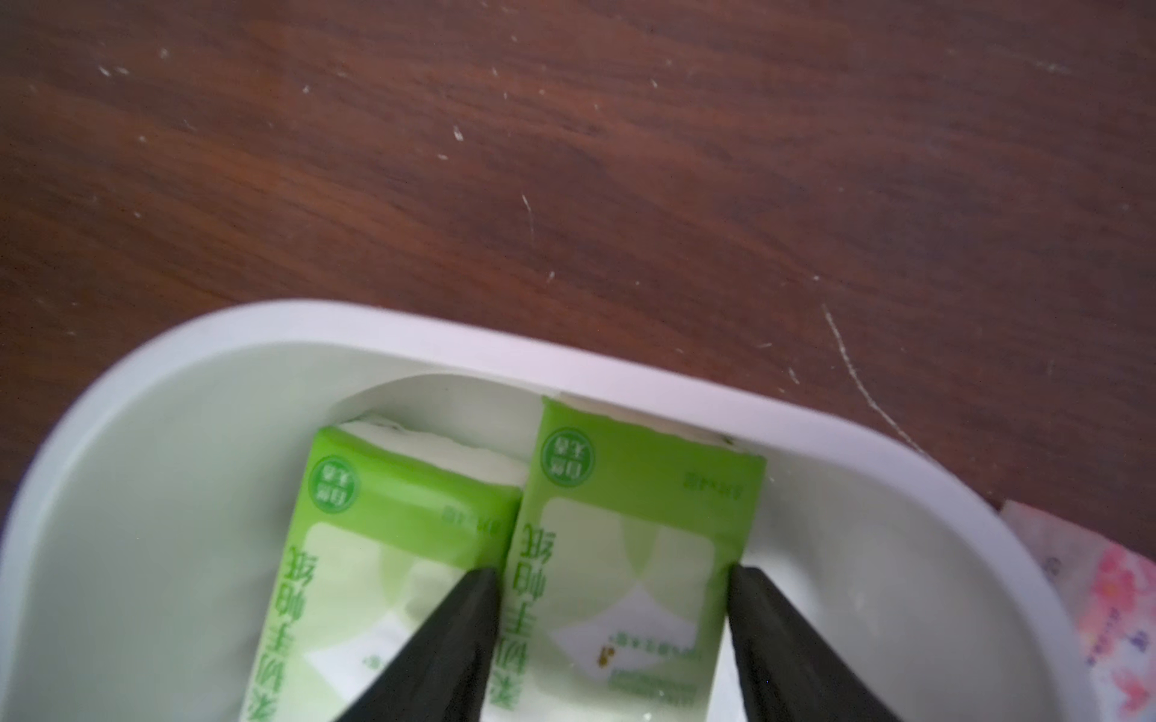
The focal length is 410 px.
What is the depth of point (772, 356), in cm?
12.2
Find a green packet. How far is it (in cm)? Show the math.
Position in the image: (640, 502)
Endpoints: (509, 556), (725, 607)
Span in pixels = √((725 - 509)² + (607 - 556)²) = 222 px
True span ≈ 4.9 cm
Depth = focal length · true span / span in pixels = 410 · 4.9 / 222 = 9.0 cm
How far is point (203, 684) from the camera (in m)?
0.09
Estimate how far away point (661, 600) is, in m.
0.09
